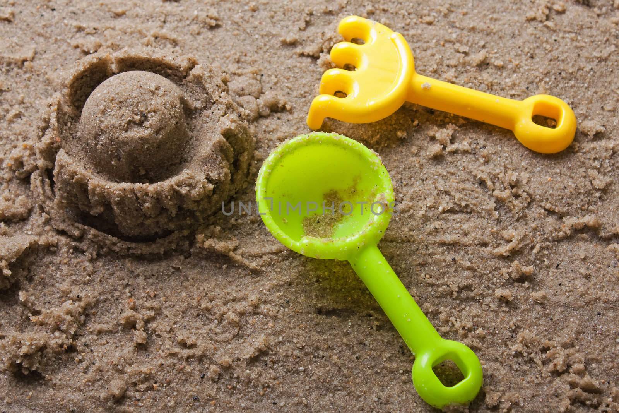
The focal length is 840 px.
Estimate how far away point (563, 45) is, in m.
0.47
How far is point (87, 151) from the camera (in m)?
0.42
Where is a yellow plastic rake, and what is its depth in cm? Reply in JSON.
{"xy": [405, 84], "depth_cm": 43.7}
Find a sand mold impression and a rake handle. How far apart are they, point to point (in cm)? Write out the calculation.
Sand mold impression: at (140, 149), depth ~ 41.1 cm
Rake handle: at (500, 111), depth ~ 43.8 cm
Gap across the image ~ 18.4 cm
Depth gap = 43.8 - 41.1 = 2.7 cm
Straight-line distance = sqrt(gap across the image**2 + depth gap**2) = sqrt(18.4**2 + 2.7**2) = 18.6 cm
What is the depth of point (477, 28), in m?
0.47
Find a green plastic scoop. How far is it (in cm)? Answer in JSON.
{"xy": [350, 229], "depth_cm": 41.9}
